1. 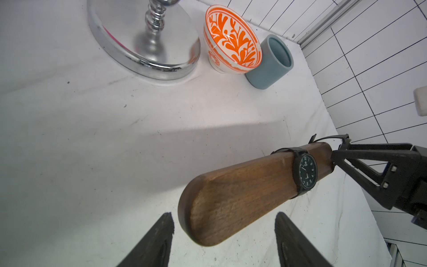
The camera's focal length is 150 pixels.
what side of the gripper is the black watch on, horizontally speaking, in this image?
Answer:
right
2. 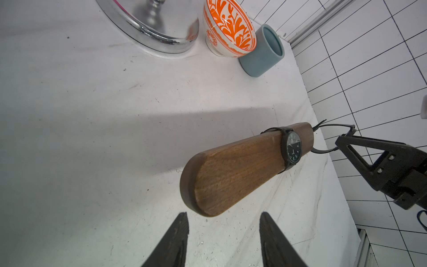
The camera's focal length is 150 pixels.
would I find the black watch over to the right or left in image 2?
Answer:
right
